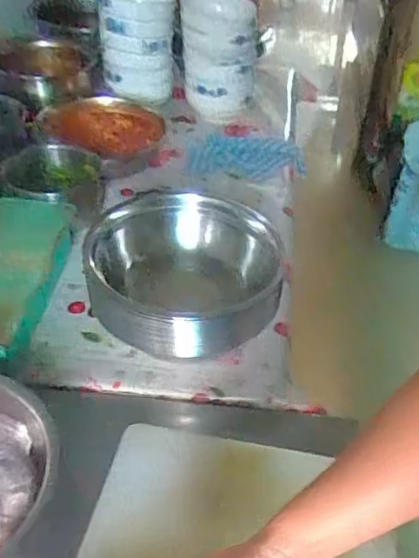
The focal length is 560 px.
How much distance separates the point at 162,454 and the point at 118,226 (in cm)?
30.2

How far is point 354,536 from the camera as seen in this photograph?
38.3cm

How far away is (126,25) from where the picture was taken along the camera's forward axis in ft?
3.946

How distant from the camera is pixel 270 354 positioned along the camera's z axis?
77.2 centimetres

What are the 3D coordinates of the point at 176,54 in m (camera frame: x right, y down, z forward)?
(-0.064, -0.465, 1.253)

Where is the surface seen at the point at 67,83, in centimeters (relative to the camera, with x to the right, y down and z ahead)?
(-28.5, -39.2, 122.5)

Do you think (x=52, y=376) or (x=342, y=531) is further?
(x=52, y=376)

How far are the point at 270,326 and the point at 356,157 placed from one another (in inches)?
76.82

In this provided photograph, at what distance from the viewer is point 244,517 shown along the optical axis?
1.991ft

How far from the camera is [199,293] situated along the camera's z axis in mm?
802

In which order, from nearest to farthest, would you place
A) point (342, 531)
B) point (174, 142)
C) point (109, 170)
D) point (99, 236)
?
1. point (342, 531)
2. point (99, 236)
3. point (109, 170)
4. point (174, 142)

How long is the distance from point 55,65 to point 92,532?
98.0 cm

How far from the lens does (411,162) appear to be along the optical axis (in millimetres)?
2003

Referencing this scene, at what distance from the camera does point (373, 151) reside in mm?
2490

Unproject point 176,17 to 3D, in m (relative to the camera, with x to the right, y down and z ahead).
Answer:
(-0.061, -0.508, 1.184)

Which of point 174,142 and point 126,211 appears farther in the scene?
point 174,142

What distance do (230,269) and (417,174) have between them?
1427mm

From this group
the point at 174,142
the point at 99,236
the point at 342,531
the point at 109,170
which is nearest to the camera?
the point at 342,531

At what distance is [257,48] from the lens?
51.37 inches

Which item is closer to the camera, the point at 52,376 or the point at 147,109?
the point at 52,376

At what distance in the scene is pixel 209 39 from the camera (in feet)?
3.833

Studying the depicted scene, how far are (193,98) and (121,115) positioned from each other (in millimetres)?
156

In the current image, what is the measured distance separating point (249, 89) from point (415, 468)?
3.577 ft
